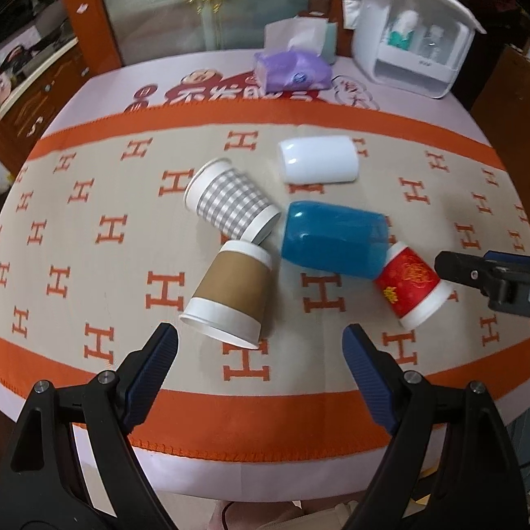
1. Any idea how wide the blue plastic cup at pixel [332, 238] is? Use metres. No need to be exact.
0.07 m
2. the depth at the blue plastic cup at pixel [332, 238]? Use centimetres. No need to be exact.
23 cm
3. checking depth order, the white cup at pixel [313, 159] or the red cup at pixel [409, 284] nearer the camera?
The red cup
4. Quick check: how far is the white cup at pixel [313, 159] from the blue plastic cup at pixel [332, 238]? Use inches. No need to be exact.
4 in
